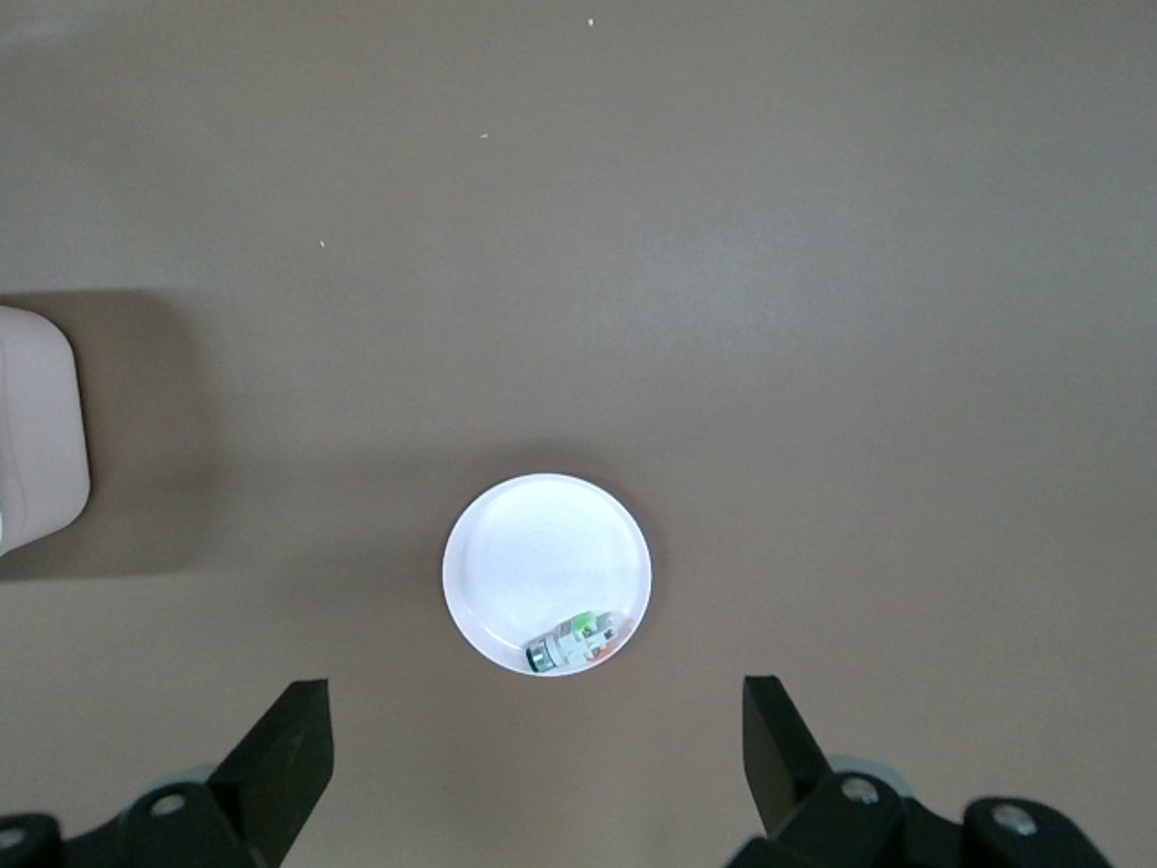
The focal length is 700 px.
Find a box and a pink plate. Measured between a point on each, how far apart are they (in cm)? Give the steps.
Box: at (38, 434), depth: about 55.6 cm
Pink plate: at (534, 543), depth: about 62.7 cm
Offset across the image: about 40.5 cm
Depth offset = 62.7 - 55.6 = 7.1 cm
Straight-line distance = sqrt(offset across the image^2 + depth offset^2) = sqrt(40.5^2 + 7.1^2) = 41.1 cm
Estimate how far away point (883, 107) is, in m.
0.583
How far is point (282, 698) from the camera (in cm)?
14.1
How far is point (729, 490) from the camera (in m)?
0.623
